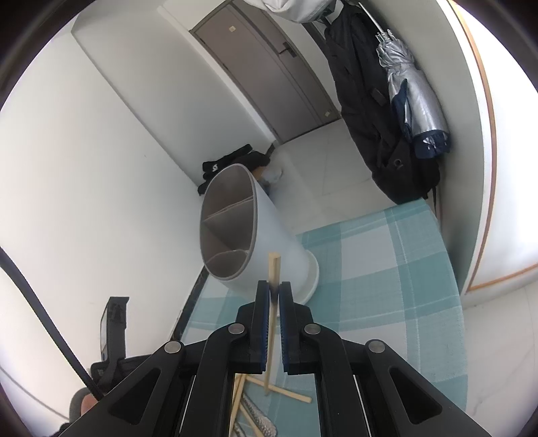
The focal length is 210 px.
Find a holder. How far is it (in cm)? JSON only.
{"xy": [269, 242], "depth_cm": 21.0}
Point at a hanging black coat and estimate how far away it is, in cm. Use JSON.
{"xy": [370, 117], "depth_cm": 30.9}
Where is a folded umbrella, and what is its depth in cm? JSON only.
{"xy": [414, 97], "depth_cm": 20.5}
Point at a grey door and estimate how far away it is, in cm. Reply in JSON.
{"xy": [269, 67], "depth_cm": 175.9}
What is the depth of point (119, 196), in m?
0.886
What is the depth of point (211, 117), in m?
1.663
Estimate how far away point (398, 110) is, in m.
0.237
